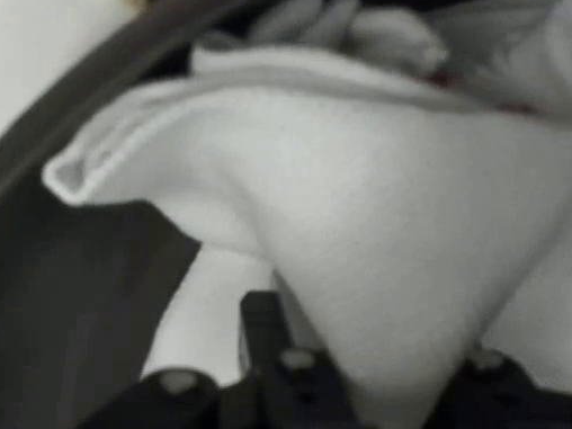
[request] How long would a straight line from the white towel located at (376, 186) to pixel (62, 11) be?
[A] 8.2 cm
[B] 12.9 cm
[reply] [A]
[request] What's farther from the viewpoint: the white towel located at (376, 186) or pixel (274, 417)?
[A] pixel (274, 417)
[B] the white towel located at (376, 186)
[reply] [B]
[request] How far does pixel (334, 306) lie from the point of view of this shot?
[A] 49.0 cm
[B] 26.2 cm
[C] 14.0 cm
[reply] [C]
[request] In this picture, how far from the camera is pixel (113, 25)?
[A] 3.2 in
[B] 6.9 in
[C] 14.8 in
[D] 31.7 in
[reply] [B]
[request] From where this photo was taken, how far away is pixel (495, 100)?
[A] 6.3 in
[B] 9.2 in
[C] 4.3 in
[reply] [A]
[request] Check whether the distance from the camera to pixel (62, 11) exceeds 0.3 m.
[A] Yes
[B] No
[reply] [B]
